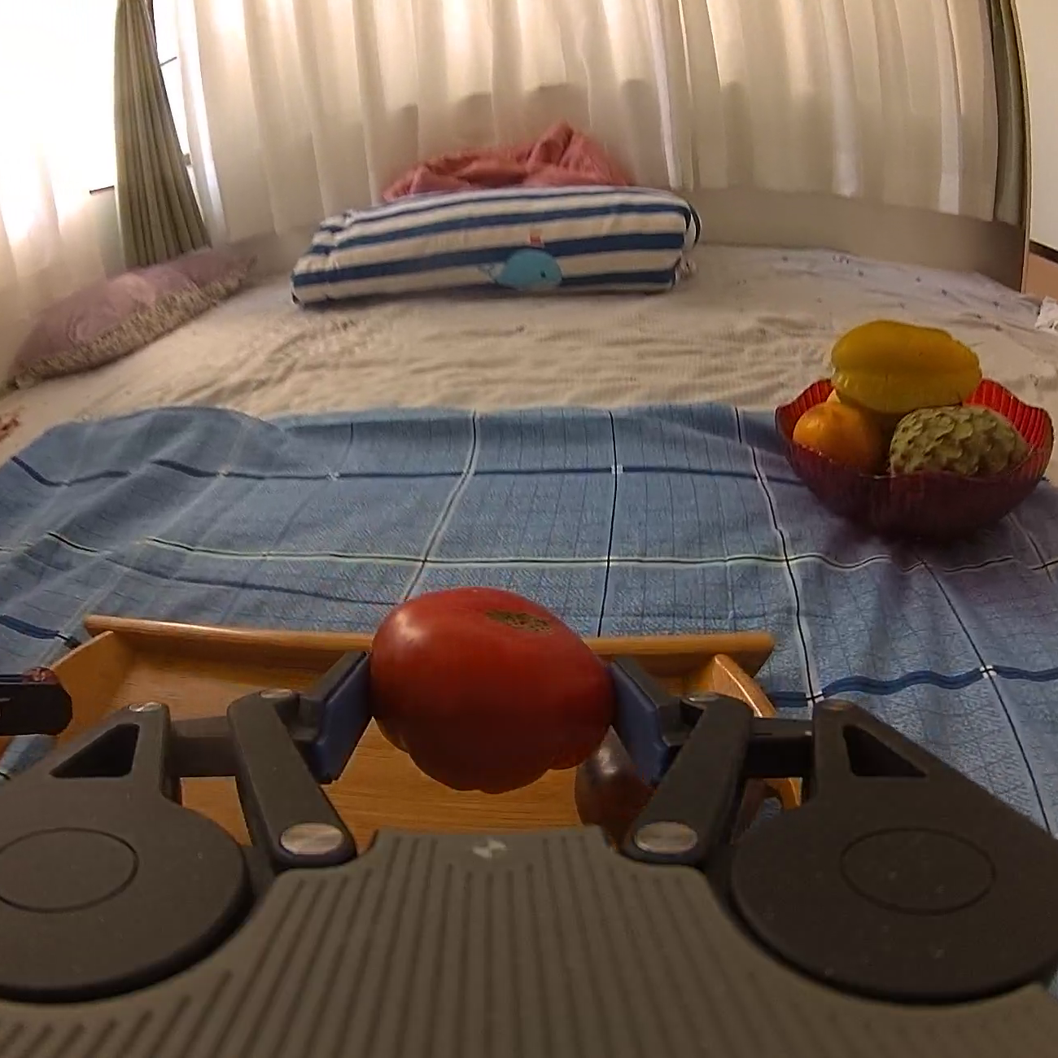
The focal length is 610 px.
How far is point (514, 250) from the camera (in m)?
0.874
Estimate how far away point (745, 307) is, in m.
0.784
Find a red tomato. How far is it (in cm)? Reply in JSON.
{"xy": [487, 688], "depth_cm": 11.7}
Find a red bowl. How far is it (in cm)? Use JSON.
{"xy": [935, 504], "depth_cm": 28.6}
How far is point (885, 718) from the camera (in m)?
0.221
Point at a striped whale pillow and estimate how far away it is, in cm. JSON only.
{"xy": [523, 240], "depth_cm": 86.5}
